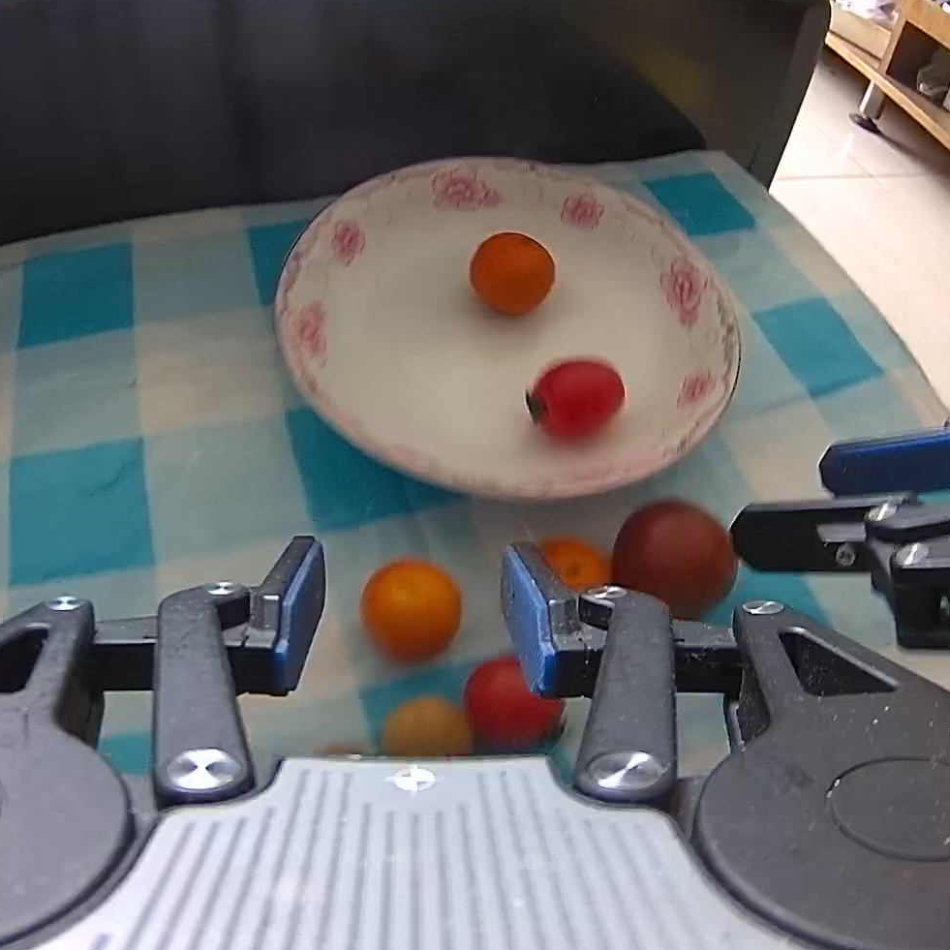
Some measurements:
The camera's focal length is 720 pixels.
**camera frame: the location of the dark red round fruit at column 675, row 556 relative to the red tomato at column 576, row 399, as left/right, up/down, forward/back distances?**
23 mm to the right, 47 mm down, 43 mm back

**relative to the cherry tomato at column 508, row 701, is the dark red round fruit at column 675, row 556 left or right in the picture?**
right

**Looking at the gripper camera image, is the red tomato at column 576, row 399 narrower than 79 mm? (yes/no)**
yes

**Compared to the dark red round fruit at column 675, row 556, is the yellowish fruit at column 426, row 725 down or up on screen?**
down

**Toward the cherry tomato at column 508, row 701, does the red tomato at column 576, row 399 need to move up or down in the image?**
down

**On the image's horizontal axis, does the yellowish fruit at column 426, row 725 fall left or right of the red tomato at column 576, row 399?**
left

